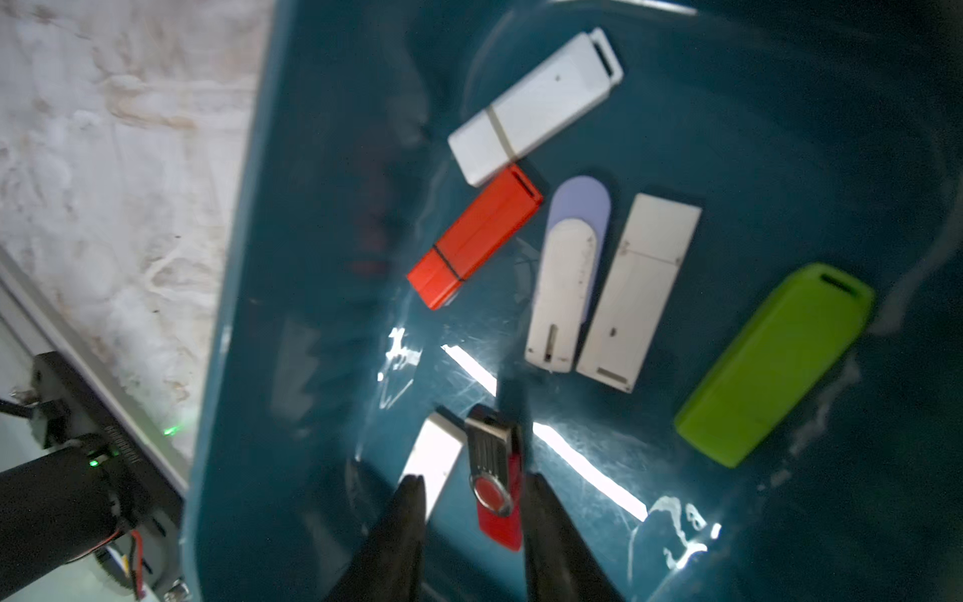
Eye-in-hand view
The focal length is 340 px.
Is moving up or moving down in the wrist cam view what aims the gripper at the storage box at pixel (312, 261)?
up

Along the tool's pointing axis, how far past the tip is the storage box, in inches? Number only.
1.2

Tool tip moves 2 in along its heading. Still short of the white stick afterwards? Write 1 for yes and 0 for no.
0

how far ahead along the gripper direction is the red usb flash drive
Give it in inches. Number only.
0.8

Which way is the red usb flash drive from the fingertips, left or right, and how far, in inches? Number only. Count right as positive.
+0.2

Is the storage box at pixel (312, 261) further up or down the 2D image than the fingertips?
up

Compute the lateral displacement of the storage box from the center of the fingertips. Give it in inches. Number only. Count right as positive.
-1.9

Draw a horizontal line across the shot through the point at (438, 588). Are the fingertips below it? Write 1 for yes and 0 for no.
0

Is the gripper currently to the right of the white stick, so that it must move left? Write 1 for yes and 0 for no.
1

